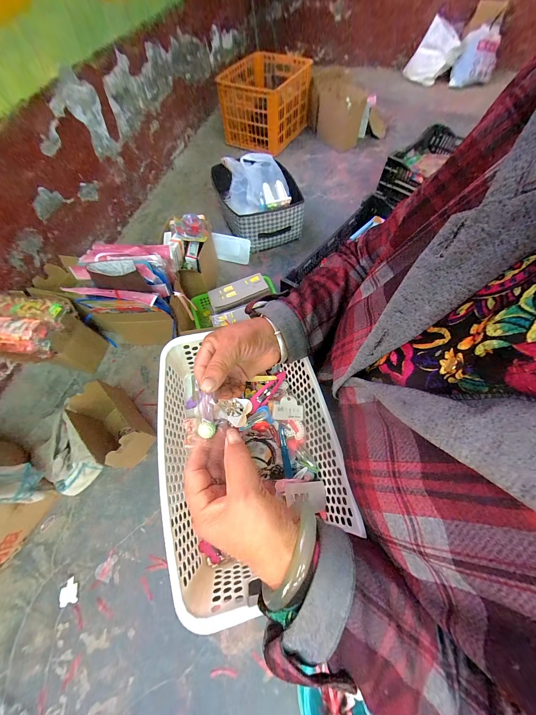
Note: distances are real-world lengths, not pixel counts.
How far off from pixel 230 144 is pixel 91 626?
90.16 inches

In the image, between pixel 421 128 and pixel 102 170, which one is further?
pixel 421 128

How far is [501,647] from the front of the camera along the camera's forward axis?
0.13 meters

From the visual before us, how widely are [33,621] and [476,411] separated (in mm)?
1049

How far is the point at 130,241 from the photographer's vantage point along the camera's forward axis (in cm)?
120.9

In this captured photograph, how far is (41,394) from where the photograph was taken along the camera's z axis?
0.86m

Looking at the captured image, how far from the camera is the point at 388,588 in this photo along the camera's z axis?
0.595ft

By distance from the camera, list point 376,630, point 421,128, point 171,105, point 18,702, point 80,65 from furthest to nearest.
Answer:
1. point 421,128
2. point 171,105
3. point 80,65
4. point 18,702
5. point 376,630

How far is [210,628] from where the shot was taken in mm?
201

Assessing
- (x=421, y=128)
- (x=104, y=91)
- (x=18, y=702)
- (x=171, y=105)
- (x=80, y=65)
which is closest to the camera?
(x=18, y=702)

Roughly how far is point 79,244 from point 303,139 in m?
1.43

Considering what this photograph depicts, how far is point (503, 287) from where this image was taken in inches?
5.92

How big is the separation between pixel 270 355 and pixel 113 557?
2.532 feet

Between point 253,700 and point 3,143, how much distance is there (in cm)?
161.5

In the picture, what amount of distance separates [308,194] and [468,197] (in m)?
1.37

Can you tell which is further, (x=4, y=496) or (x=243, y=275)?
(x=243, y=275)

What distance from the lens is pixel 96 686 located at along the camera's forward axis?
539mm

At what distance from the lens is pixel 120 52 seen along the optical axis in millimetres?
1081

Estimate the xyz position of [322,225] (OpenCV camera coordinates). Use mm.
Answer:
(271, -655, 1187)

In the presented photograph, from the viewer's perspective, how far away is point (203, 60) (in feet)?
4.78

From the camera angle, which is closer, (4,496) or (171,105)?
(4,496)

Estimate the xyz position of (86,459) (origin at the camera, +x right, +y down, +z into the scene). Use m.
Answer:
(-0.542, 0.305, 0.717)

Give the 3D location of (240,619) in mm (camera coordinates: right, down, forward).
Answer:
(-24, 224, 206)
